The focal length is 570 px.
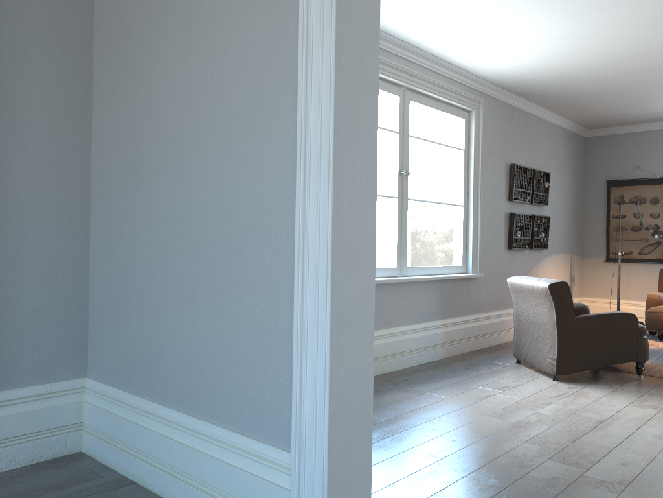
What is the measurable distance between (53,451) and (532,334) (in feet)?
12.2

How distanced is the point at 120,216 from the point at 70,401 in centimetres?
95

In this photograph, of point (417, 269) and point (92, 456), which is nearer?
point (92, 456)

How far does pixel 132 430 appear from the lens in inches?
99.3

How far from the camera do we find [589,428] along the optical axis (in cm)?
336

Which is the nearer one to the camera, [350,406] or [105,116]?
[350,406]

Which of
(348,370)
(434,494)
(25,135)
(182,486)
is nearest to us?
(348,370)

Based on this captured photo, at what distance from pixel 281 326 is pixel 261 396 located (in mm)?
272

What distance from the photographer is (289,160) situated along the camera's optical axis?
193 cm

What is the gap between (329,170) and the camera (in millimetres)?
1795

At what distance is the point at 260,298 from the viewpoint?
2.02 m

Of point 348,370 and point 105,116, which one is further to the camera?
point 105,116

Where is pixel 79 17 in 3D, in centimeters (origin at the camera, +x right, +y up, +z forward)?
(-125, 113, 285)

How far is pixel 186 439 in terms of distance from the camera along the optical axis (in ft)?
7.45

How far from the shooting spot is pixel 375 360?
4.61m

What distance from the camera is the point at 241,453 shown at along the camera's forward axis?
2042mm

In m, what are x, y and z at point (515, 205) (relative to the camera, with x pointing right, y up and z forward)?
(2.11, 0.45, 6.58)

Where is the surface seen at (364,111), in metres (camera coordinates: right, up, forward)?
(0.11, 0.44, 1.89)

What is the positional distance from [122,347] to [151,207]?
0.69m

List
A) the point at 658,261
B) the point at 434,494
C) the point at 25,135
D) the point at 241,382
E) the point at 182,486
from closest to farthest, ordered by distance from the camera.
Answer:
the point at 241,382, the point at 182,486, the point at 434,494, the point at 25,135, the point at 658,261

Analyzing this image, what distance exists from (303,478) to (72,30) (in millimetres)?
2376

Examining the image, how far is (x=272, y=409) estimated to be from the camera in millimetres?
1977

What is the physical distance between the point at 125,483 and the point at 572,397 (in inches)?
119
